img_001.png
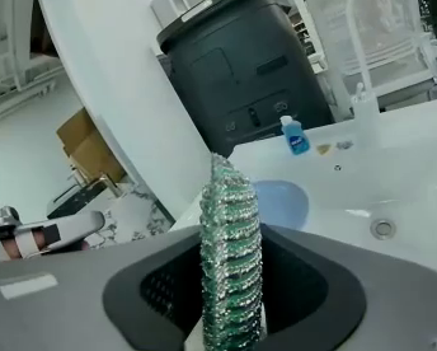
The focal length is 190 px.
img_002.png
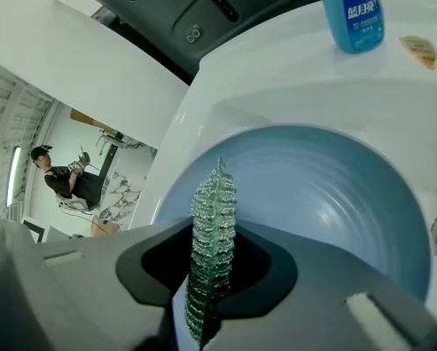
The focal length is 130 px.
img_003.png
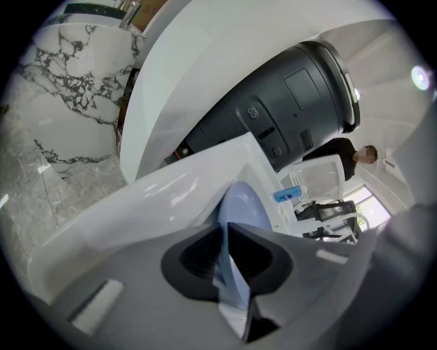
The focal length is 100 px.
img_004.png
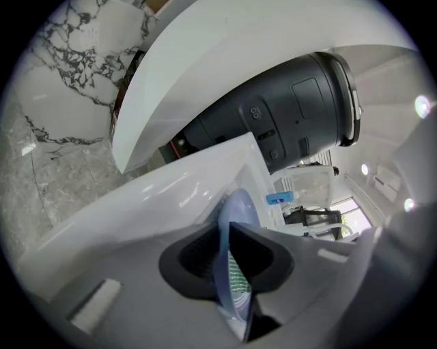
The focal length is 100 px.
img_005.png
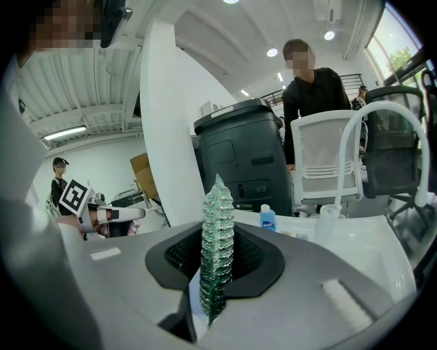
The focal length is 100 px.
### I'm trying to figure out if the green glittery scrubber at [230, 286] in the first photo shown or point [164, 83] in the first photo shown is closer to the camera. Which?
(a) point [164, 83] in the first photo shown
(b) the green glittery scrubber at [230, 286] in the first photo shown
(b) the green glittery scrubber at [230, 286] in the first photo shown

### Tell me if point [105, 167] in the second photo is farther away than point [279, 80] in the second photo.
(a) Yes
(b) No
(a) Yes

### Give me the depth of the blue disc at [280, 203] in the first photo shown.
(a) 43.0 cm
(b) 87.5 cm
(a) 43.0 cm

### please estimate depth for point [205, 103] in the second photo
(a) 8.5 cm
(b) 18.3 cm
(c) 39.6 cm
(b) 18.3 cm

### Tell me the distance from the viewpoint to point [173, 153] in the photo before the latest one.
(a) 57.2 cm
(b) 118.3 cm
(a) 57.2 cm

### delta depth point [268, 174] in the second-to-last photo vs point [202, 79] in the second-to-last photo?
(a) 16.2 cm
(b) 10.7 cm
(a) 16.2 cm

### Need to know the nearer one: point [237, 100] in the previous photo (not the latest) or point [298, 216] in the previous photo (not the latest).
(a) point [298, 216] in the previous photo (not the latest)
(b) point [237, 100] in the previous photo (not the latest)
(b) point [237, 100] in the previous photo (not the latest)

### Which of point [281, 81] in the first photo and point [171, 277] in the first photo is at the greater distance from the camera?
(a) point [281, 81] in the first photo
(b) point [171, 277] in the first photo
(a) point [281, 81] in the first photo

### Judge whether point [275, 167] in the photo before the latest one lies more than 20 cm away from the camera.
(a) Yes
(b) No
(a) Yes

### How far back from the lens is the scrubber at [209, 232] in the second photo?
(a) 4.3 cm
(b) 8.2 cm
(b) 8.2 cm

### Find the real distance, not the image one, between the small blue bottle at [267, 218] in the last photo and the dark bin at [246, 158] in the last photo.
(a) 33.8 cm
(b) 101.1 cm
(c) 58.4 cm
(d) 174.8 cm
(a) 33.8 cm

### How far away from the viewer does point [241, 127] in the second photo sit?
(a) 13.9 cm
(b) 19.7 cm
(b) 19.7 cm

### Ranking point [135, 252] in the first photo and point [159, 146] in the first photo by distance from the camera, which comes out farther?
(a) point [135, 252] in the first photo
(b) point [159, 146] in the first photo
(b) point [159, 146] in the first photo

